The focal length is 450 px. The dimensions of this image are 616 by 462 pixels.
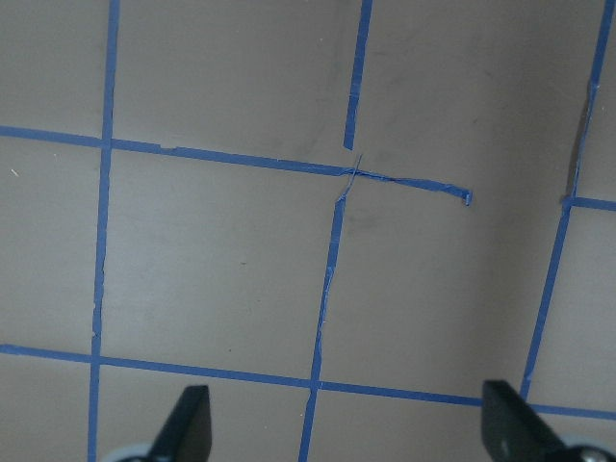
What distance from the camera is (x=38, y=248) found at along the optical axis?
0.472 metres

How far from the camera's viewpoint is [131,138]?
453 millimetres

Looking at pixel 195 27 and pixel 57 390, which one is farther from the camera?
pixel 57 390

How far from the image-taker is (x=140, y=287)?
48.0 centimetres

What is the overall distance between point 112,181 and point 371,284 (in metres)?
0.292

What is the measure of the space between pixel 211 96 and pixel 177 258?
0.561 feet

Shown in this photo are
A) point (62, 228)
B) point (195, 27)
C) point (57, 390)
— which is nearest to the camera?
point (195, 27)

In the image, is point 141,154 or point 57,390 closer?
point 141,154

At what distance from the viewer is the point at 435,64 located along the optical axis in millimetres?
442

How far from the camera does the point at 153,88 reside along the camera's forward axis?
0.445 metres

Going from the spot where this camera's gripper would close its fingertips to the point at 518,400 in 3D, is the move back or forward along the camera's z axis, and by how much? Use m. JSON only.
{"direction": "back", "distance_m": 0.032}

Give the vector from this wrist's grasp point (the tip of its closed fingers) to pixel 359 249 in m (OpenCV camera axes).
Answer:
(0.041, -0.040, 0.314)

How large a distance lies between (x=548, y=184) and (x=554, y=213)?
32 mm

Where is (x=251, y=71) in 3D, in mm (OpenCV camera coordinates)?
(-57, -160, 443)

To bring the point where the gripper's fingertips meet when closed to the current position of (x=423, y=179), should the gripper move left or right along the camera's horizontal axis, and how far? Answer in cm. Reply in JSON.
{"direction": "right", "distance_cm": 10.5}

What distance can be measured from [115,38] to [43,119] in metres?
0.111

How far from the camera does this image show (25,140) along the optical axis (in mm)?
453

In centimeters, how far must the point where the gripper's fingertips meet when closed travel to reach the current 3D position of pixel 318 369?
35.1

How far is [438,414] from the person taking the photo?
509 millimetres

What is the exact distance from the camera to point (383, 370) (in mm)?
499

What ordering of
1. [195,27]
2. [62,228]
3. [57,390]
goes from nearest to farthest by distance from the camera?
1. [195,27]
2. [62,228]
3. [57,390]

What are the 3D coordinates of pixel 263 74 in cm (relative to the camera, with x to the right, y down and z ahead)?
(-4.6, -15.7, 44.3)

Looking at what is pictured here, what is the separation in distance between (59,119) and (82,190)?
73mm

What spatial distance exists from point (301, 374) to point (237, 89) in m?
0.313

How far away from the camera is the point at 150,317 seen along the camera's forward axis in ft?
1.596

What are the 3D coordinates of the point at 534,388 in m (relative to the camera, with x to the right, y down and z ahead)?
(0.255, 0.176, 0.504)
